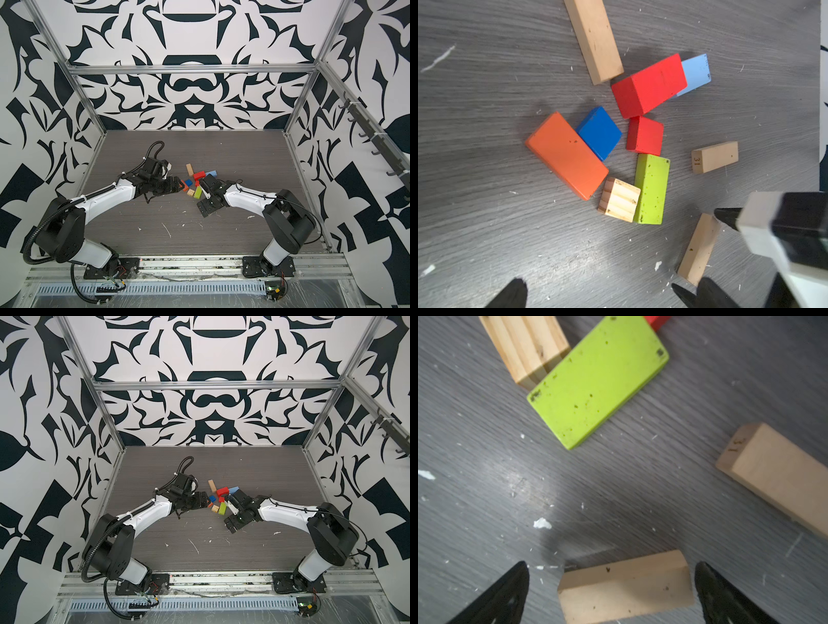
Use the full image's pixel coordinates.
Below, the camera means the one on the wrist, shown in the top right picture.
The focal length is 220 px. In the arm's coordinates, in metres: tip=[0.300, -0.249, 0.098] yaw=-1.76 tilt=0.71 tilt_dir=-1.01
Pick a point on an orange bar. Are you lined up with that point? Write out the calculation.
Orange bar: at (566, 156)
Where the gripper would land if lowered vertically: (547, 238)
Gap right in the picture ≈ 0.009 m
Gap up in the picture ≈ 0.058 m
Picture right, in the arm's axes = (cos(yaw), sin(yaw)) = (cos(-1.76), sin(-1.76)) = (-0.188, -0.982)
Picture up, in the arm's axes = (-sin(yaw), cos(yaw)) = (0.982, -0.188)
Move = gap right × picture right + gap up × picture up = 0.009 × (-0.188, -0.982) + 0.058 × (0.982, -0.188) = (0.055, -0.020) m
Goal = tip + move = (0.300, -0.249) + (0.055, -0.020) = (0.355, -0.269) m
Length of the move = √(0.055² + (-0.020)²) = 0.059 m
Lined up (within 0.02 m)? 0.059 ≥ 0.02, so no
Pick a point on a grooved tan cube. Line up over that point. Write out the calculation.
Grooved tan cube: at (619, 200)
Where the gripper would land if lowered vertically: (547, 238)
Gap right in the picture ≈ 0.057 m
Gap up in the picture ≈ 0.024 m
Picture right, in the arm's axes = (cos(yaw), sin(yaw)) = (cos(-1.76), sin(-1.76)) = (-0.188, -0.982)
Picture up, in the arm's axes = (-sin(yaw), cos(yaw)) = (0.982, -0.188)
Move = gap right × picture right + gap up × picture up = 0.057 × (-0.188, -0.982) + 0.024 × (0.982, -0.188) = (0.013, -0.060) m
Goal = tip + move = (0.300, -0.249) + (0.013, -0.060) = (0.313, -0.309) m
Length of the move = √(0.013² + (-0.060)²) = 0.061 m
Lined up before moving (within 0.02 m)? 0.061 ≥ 0.02, so no
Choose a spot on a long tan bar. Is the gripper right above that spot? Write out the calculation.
Long tan bar: at (592, 33)
Where the gripper would land if lowered vertically: (547, 238)
Gap right in the picture ≈ 0.028 m
Gap up in the picture ≈ 0.145 m
Picture right, in the arm's axes = (cos(yaw), sin(yaw)) = (cos(-1.76), sin(-1.76)) = (-0.188, -0.982)
Picture up, in the arm's axes = (-sin(yaw), cos(yaw)) = (0.982, -0.188)
Move = gap right × picture right + gap up × picture up = 0.028 × (-0.188, -0.982) + 0.145 × (0.982, -0.188) = (0.137, -0.055) m
Goal = tip + move = (0.300, -0.249) + (0.137, -0.055) = (0.437, -0.304) m
Length of the move = √(0.137² + (-0.055)²) = 0.148 m
Lined up (within 0.02 m)? 0.148 ≥ 0.02, so no
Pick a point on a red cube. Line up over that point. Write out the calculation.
Red cube: at (645, 136)
Where the gripper would land if lowered vertically: (547, 238)
Gap right in the picture ≈ 0.084 m
Gap up in the picture ≈ 0.077 m
Picture right, in the arm's axes = (cos(yaw), sin(yaw)) = (cos(-1.76), sin(-1.76)) = (-0.188, -0.982)
Picture up, in the arm's axes = (-sin(yaw), cos(yaw)) = (0.982, -0.188)
Move = gap right × picture right + gap up × picture up = 0.084 × (-0.188, -0.982) + 0.077 × (0.982, -0.188) = (0.060, -0.097) m
Goal = tip + move = (0.300, -0.249) + (0.060, -0.097) = (0.360, -0.346) m
Length of the move = √(0.060² + (-0.097)²) = 0.114 m
Lined up before moving (within 0.02 m)? 0.114 ≥ 0.02, so no
